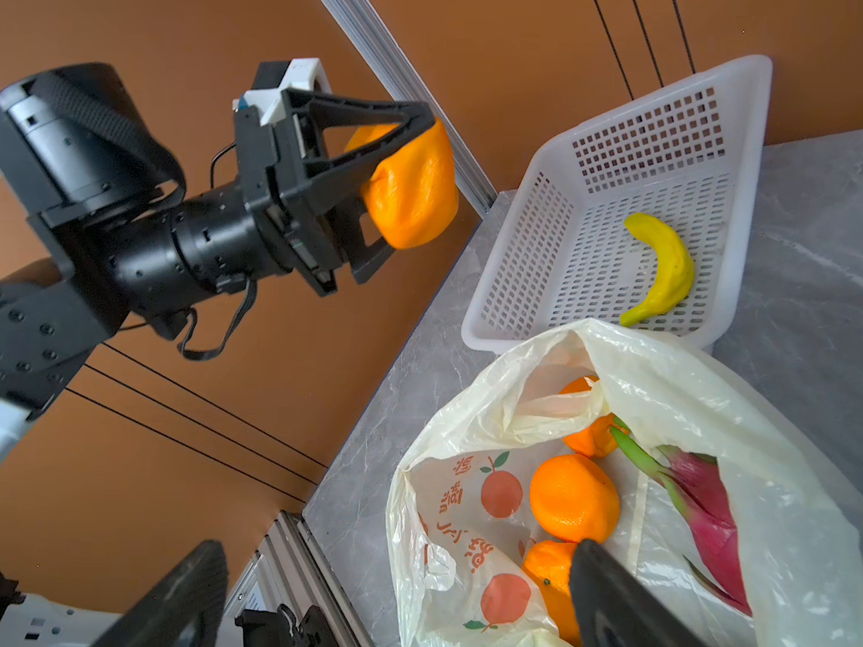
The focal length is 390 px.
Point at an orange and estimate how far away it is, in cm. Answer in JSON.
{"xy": [574, 500], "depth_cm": 34.8}
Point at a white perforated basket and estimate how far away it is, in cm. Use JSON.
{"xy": [663, 158], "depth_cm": 51.7}
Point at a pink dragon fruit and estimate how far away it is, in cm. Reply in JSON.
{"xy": [691, 478], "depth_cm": 28.4}
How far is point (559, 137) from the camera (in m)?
0.579
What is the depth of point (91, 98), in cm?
19.5
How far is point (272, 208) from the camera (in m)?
0.204
